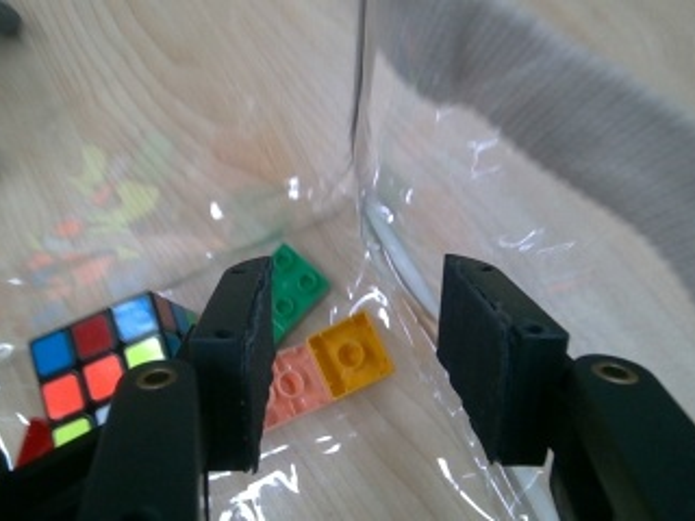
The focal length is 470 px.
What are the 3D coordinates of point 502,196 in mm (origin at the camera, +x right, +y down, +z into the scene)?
(84, -35, 262)

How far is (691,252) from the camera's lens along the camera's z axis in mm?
100

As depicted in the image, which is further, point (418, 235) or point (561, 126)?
point (418, 235)

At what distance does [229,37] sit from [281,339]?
0.20m

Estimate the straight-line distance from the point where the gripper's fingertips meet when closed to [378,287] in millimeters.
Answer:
137

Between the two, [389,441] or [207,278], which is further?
[207,278]

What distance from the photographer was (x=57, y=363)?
18.2 cm

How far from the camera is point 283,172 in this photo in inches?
10.51

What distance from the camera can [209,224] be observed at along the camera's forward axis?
0.850 ft

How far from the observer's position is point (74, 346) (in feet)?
0.60

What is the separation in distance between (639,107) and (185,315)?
0.20 m

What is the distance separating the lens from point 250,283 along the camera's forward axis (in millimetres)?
90

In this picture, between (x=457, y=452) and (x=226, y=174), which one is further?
(x=226, y=174)

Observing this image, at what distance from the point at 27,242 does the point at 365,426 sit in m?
0.21

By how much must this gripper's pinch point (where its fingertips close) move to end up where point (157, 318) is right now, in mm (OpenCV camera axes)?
(-79, 17, 76)

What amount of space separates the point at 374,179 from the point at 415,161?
25mm

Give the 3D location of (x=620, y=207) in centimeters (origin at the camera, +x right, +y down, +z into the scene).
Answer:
(5.7, -1.1, 10.3)

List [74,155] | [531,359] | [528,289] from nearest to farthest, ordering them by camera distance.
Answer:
[531,359], [528,289], [74,155]

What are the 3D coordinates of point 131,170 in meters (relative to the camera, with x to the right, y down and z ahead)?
(-0.127, -0.053, 0.269)

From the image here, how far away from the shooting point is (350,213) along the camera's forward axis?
0.26 meters

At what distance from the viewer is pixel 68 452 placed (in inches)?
2.31

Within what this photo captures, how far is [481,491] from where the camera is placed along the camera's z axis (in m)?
0.22

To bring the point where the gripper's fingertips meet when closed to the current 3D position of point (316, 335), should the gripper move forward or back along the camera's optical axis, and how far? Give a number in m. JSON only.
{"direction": "forward", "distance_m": 0.106}

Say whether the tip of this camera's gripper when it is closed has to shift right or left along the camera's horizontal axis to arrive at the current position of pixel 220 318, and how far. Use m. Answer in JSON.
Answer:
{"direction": "left", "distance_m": 0.023}

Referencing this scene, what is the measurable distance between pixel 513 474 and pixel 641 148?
17.8 centimetres

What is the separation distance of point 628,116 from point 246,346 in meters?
0.08

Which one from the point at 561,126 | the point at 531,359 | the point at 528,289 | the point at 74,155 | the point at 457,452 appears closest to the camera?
the point at 531,359
